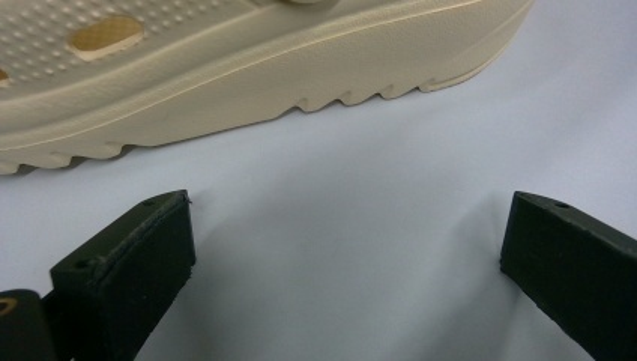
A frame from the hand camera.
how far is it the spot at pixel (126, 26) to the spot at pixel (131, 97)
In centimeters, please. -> around 2.5 cm
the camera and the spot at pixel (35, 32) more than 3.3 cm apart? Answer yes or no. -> yes
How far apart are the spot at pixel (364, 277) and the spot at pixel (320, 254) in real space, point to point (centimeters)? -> around 1.6 cm
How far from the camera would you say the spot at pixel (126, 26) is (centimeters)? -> around 7.7 cm
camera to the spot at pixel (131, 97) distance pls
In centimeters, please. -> around 9.6 cm
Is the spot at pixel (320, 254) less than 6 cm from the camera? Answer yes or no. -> no
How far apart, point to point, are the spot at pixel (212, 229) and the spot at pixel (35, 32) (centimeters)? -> around 6.9 cm
